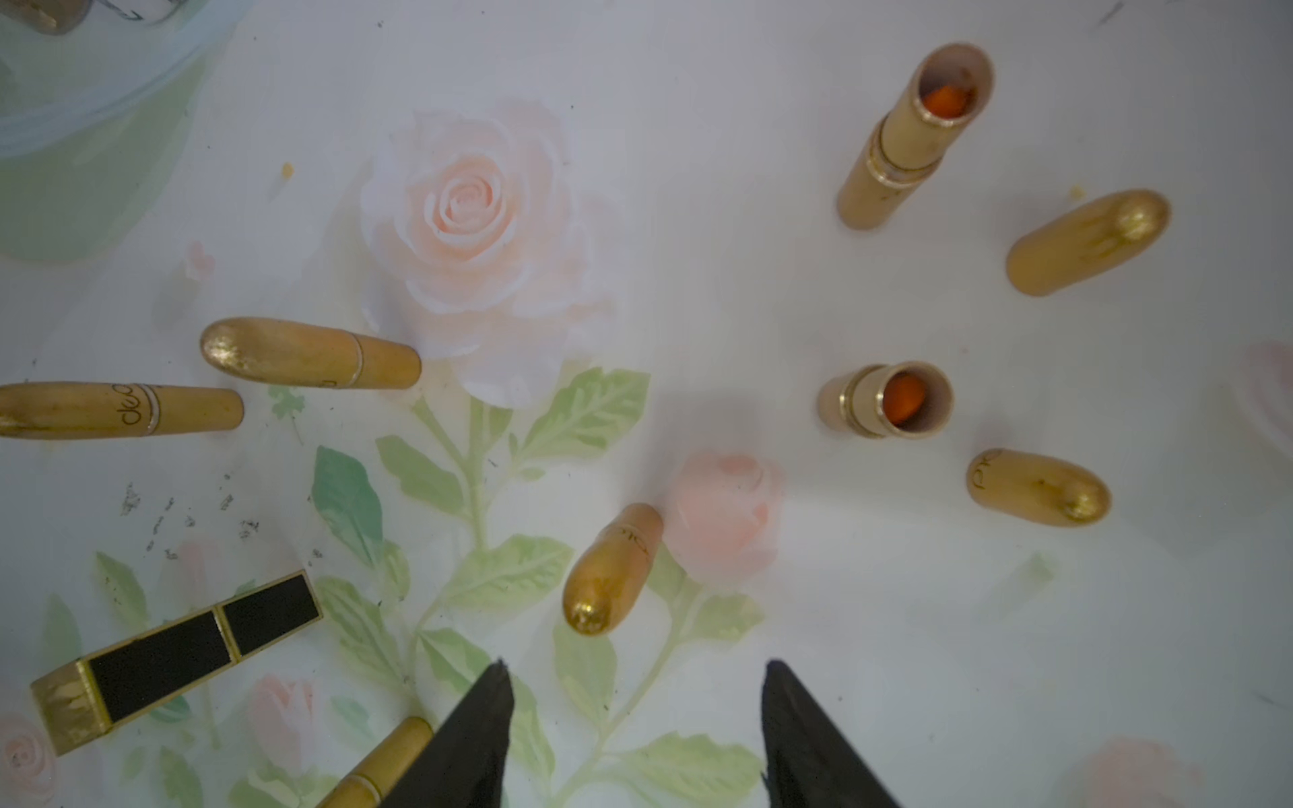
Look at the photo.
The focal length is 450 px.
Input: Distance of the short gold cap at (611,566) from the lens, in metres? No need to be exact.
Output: 0.12 m
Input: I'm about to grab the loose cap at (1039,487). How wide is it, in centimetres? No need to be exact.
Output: 2 cm
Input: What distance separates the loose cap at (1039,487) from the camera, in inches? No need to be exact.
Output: 5 in
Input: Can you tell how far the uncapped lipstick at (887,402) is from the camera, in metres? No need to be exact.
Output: 0.11 m
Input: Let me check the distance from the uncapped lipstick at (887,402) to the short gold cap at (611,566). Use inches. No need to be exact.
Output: 3 in
